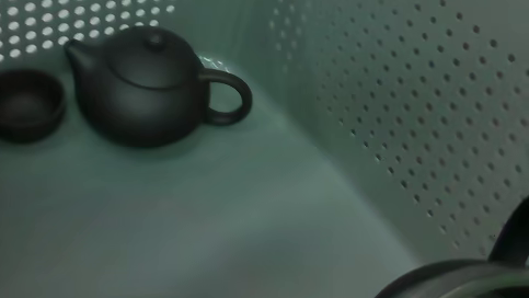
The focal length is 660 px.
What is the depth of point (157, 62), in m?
0.369
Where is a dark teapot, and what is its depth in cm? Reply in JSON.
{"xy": [141, 82], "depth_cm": 36.5}
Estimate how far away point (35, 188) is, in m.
0.361
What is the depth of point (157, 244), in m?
0.348
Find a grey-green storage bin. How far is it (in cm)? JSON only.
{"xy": [375, 162], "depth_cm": 37.3}
